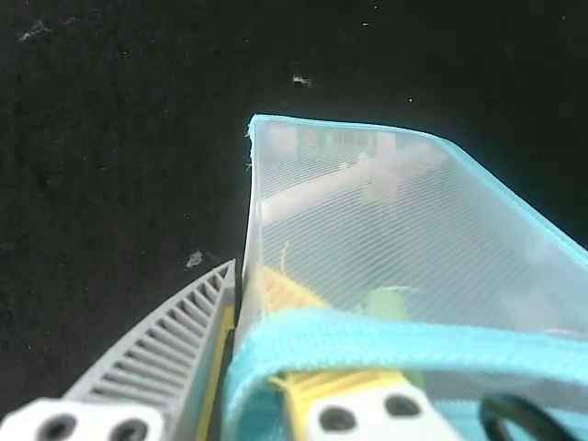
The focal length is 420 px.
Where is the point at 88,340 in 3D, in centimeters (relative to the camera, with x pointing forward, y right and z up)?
(26.6, -12.3, -7.9)

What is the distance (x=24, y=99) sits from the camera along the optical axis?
0.951 feet

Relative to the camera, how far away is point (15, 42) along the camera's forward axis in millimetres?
296

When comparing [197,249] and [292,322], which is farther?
[197,249]

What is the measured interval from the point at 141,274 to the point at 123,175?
2.65 inches

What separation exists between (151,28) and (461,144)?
0.746 feet

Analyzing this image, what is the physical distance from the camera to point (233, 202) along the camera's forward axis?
27.5 cm

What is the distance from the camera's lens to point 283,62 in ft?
0.946

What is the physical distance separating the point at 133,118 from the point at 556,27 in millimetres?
297

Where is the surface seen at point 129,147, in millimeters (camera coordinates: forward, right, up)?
(283, -104, 46)

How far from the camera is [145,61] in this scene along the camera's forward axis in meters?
0.291

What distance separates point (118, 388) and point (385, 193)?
0.204 meters

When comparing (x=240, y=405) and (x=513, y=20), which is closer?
(x=240, y=405)

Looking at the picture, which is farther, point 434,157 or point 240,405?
point 434,157

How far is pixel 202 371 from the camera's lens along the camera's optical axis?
0.300ft

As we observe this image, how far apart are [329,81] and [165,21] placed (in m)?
0.123

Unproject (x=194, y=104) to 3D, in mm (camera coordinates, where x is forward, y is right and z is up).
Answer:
(286, -61, 76)

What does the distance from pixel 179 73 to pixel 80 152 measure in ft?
0.281

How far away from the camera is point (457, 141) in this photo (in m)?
0.278

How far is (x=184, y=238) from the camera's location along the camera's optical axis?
10.75 inches

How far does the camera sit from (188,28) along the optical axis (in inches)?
11.57
